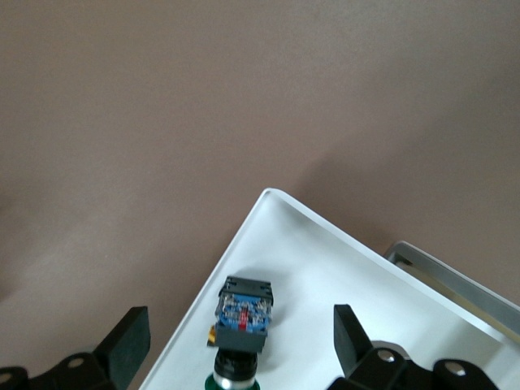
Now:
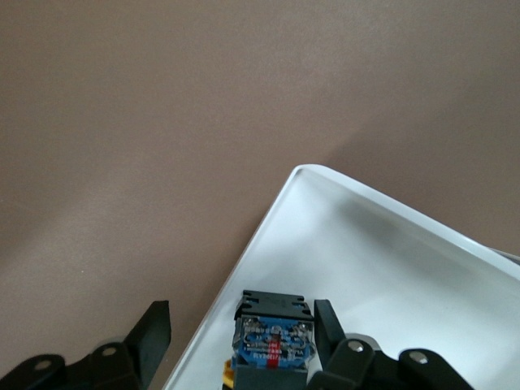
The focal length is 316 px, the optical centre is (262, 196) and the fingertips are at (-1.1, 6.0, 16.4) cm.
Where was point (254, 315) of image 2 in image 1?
[230, 293]
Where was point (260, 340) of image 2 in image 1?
[234, 311]
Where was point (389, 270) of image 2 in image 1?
[331, 266]
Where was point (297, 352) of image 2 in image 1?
[259, 319]
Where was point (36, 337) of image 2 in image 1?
[71, 305]
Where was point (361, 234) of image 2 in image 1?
[310, 240]
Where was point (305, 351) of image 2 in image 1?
[265, 319]
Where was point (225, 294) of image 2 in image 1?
[212, 278]
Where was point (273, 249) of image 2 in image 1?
[249, 247]
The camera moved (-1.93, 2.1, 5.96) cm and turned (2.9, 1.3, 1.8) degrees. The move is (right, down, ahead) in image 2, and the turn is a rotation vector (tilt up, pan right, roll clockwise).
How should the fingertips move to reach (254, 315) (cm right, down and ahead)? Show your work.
Same point in image 1: (230, 293)
Lens distortion: small
Corrected for the turn = (230, 293) rotated by (-2.9, -1.3, -1.8) degrees = (226, 312)
Parallax in x = 226 - 254 = -28 px
Pixels from centre = 226 - 262 = -36 px
Depth = (focal length * move right - pixels from centre * move ahead) / parallax = (316 * (-1.93) - (-36) * 5.96) / (-28) = (-609.88 - (-214.56)) / (-28) = -395.32 / (-28) = 14.1 cm
Right of the camera = (x - centre x) * depth / focal length = (254 - 262) * 14.1 / 316 = -0.4 cm
Down from the camera = (y - centre y) * depth / focal length = (315 - 196) * 14.1 / 316 = 5.3 cm
From the fingertips = (right, down, depth) - fingertips = (-0.4, 5.3, 14.1) - (-1.1, 6.0, 16.4) = (0.7, -0.7, -2.3) cm
If I closed now, would that point be between the fingertips? yes
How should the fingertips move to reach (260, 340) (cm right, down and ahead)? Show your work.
Same point in image 1: (234, 311)
Lens distortion: small
Corrected for the turn = (234, 311) rotated by (-2.9, -1.3, -1.8) degrees = (230, 331)
Parallax in x = 230 - 260 = -30 px
Pixels from centre = 230 - 262 = -32 px
Depth = (focal length * move right - pixels from centre * move ahead) / parallax = (316 * (-1.93) - (-32) * 5.96) / (-30) = (-609.88 - (-190.72)) / (-30) = -419.16 / (-30) = 14.0 cm
Right of the camera = (x - centre x) * depth / focal length = (260 - 262) * 14.0 / 316 = -0.1 cm
Down from the camera = (y - centre y) * depth / focal length = (340 - 196) * 14.0 / 316 = 6.4 cm
From the fingertips = (right, down, depth) - fingertips = (-0.1, 6.4, 14.0) - (-1.1, 6.0, 16.4) = (1.0, 0.4, -2.4) cm
If I closed now, would that point be between the fingertips? yes
